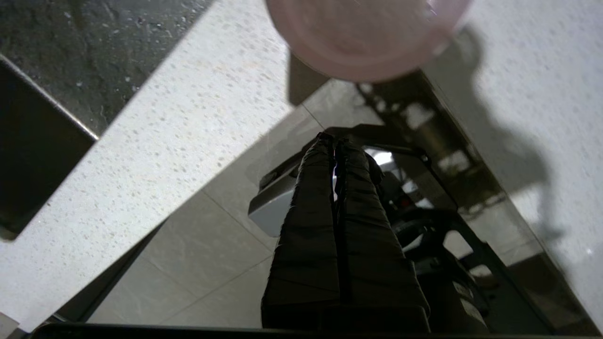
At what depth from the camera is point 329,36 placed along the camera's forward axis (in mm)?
208

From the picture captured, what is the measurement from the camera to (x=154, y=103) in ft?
0.868

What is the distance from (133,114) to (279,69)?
142 mm

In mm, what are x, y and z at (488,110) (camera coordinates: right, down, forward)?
(140, -47, 227)

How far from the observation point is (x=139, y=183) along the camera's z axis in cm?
30.8

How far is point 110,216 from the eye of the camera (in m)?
0.338

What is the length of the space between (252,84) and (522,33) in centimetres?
19.0

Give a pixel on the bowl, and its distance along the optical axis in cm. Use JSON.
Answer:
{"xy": [365, 37], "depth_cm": 20.7}

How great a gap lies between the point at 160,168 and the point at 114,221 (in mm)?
104

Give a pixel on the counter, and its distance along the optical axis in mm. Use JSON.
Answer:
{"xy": [155, 155], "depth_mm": 290}

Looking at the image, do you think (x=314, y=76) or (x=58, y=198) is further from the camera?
(x=58, y=198)

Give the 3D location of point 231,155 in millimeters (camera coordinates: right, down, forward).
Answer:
(-63, -17, 274)

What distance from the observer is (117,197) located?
32.3 centimetres

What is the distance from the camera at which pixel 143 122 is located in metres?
0.275

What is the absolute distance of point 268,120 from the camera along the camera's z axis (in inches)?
10.00

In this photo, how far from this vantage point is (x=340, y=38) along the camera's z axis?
0.209m

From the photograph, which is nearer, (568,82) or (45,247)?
(568,82)

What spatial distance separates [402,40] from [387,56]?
14 mm

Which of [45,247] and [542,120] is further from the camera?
[45,247]
